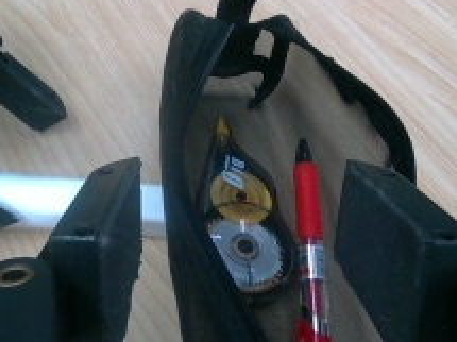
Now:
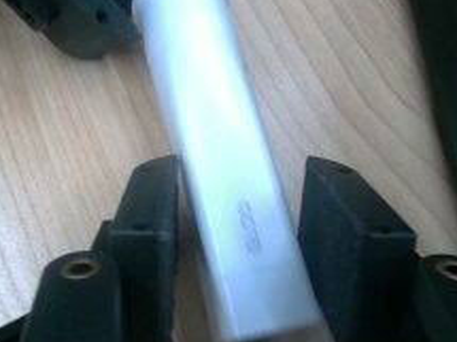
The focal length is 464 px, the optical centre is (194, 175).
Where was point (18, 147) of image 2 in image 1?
out of view
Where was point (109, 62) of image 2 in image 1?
out of view
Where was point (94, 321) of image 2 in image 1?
on the gripper
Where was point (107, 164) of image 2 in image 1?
out of view
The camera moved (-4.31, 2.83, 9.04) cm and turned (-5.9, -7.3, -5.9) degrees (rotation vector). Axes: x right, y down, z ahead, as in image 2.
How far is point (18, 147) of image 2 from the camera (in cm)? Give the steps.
Match in image 1: out of view, so can't triangulate
Estimated depth ~ 11.9 cm
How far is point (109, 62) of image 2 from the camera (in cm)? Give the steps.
Match in image 1: out of view, so can't triangulate
Estimated depth ~ 13.3 cm
